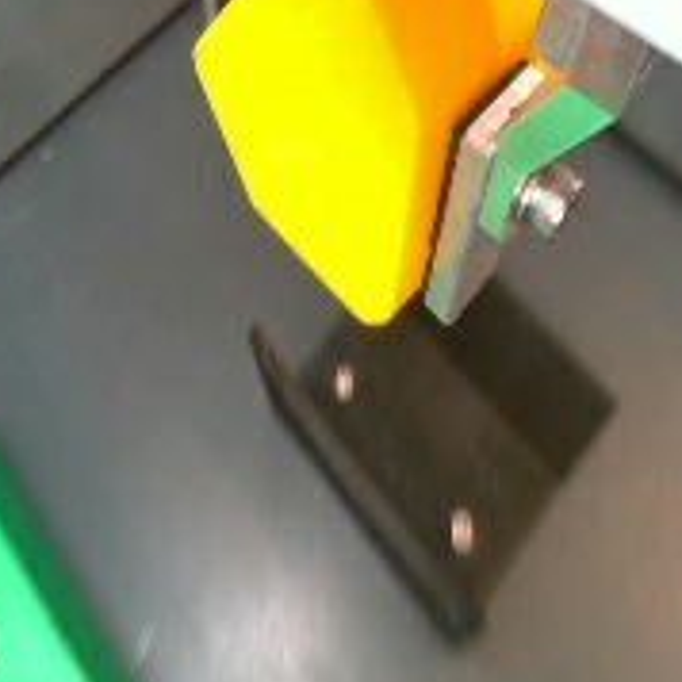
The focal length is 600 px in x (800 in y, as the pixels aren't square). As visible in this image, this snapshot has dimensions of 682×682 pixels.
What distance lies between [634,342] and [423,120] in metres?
0.252

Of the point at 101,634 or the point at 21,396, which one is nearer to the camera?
the point at 101,634

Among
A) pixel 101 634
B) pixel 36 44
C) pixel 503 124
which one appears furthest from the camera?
pixel 36 44

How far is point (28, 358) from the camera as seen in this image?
0.325 metres

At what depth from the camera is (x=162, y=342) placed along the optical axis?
0.325 meters

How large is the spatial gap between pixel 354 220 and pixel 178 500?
0.207 meters

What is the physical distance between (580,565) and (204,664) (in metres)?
0.174

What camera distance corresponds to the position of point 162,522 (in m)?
0.296

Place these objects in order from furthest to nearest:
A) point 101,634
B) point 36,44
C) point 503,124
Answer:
point 36,44 > point 101,634 > point 503,124

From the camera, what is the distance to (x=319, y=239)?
0.140 meters

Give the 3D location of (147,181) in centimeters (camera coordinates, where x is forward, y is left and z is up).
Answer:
(35.7, 11.9, 7.3)

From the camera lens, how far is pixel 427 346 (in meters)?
0.311

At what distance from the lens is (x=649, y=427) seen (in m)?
0.301

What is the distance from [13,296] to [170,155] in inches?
4.40

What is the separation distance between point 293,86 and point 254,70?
0.038 feet

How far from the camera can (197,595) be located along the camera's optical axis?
0.938 feet

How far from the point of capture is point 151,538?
0.294 meters

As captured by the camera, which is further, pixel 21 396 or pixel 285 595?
pixel 21 396

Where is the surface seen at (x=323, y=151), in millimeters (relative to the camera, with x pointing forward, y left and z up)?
(124, 4, 30)

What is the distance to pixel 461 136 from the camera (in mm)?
111

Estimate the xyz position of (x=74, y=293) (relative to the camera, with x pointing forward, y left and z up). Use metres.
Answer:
(0.336, 0.154, 0.021)

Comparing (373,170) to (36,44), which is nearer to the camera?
(373,170)

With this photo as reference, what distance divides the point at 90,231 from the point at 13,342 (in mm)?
64
